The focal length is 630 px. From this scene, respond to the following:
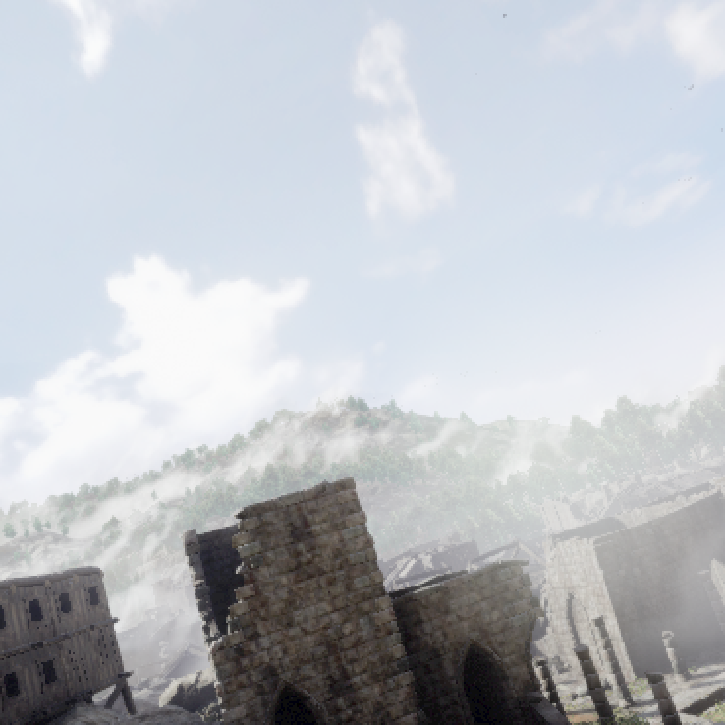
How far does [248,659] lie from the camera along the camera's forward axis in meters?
19.6

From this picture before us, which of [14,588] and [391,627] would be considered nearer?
[391,627]

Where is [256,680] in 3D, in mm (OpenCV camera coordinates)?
(-3292, 10064, 19396)

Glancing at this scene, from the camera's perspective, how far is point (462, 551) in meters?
65.3

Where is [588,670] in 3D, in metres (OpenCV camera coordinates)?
(8.60, 11.85, 23.30)

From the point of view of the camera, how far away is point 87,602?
32230 millimetres

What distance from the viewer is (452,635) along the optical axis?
22.4 m

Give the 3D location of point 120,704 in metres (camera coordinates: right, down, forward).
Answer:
(-18.33, 26.31, 47.41)

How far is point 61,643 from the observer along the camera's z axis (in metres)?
29.3

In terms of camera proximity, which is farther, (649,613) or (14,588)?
(649,613)

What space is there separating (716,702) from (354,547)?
54.9 ft

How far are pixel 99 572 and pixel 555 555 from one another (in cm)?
2535

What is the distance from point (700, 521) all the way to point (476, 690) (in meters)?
18.2

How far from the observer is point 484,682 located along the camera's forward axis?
984 inches

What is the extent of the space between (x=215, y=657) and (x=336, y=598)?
4201 millimetres

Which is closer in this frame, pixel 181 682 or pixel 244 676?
pixel 244 676

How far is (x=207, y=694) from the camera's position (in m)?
34.3

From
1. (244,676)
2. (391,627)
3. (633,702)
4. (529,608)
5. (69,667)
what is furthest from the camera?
(69,667)

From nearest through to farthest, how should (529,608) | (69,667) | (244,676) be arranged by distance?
(244,676) → (529,608) → (69,667)

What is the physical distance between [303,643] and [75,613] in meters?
16.8

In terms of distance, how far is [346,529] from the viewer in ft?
71.1

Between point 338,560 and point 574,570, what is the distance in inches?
732

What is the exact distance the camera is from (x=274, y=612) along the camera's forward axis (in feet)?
66.4
